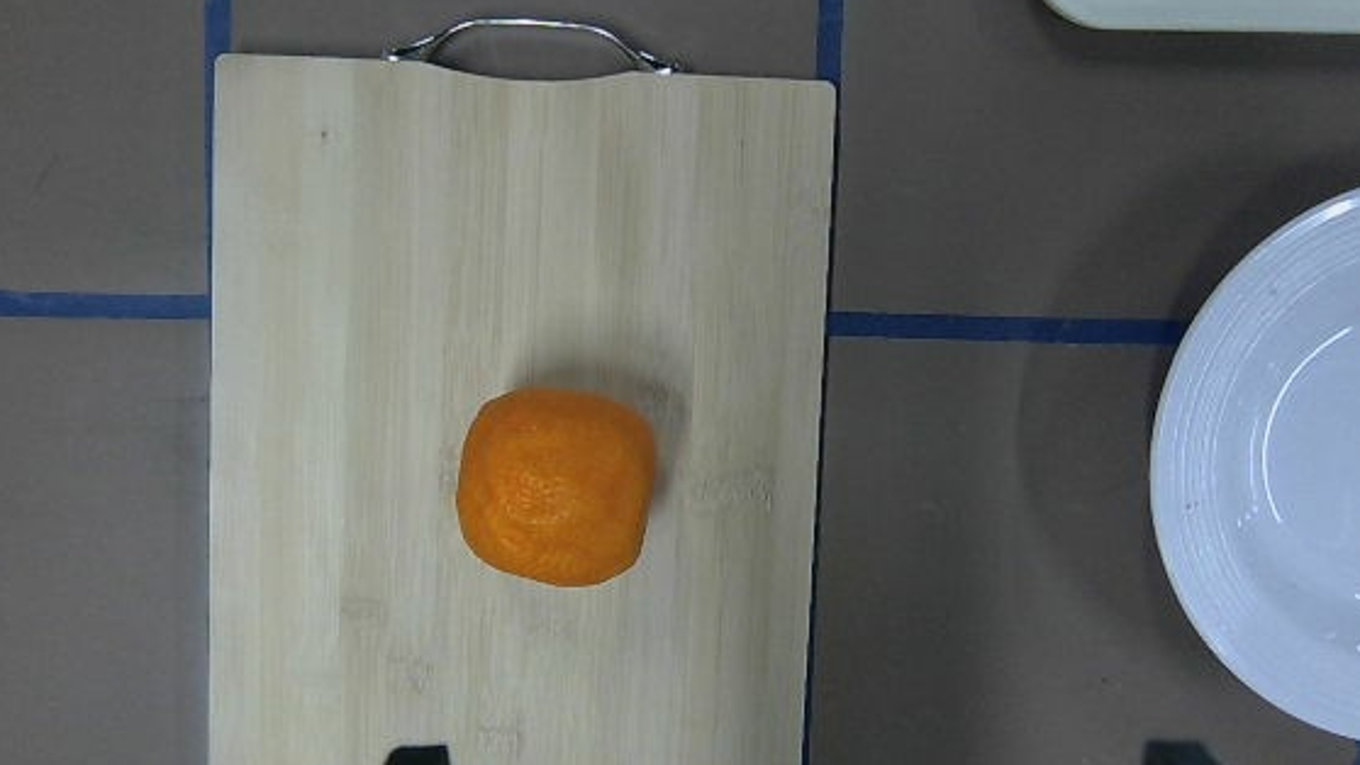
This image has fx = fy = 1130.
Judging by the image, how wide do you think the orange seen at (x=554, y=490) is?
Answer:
0.067 metres
